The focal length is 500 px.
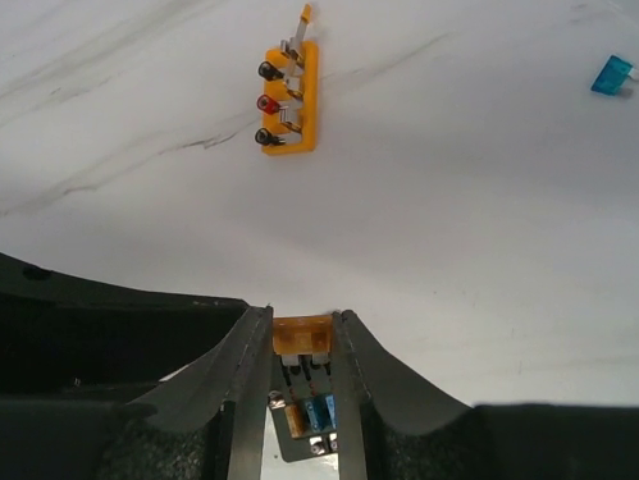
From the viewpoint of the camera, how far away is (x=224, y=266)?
374 millimetres

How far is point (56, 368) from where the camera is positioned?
0.598ft

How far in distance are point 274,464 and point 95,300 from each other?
0.216 meters

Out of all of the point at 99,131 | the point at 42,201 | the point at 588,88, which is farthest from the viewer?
the point at 42,201

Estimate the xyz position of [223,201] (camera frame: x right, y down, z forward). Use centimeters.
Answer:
(-7.3, -2.9, 38.1)

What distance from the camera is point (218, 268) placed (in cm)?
37.8

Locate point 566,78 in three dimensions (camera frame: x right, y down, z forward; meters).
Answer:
(0.135, -0.088, 0.279)

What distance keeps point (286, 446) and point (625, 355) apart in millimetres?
209

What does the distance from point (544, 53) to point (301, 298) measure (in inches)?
8.18

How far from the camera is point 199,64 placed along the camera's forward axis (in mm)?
407

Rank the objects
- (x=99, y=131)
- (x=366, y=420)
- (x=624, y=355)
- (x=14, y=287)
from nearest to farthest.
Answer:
(x=366, y=420)
(x=14, y=287)
(x=624, y=355)
(x=99, y=131)

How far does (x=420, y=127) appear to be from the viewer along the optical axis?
31.5cm

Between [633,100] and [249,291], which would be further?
[249,291]

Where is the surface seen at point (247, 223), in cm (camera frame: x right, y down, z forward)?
(-5.3, -1.2, 36.9)

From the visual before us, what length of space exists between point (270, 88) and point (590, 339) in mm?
256

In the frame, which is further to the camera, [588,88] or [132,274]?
[132,274]

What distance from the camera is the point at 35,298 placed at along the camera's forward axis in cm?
16.7

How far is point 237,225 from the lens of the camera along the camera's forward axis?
37.3 cm

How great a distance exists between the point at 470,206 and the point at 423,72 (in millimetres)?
91

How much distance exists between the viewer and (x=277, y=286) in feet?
1.153

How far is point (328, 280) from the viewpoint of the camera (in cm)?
33.3

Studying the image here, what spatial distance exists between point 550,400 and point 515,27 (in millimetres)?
210

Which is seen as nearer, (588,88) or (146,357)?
(146,357)
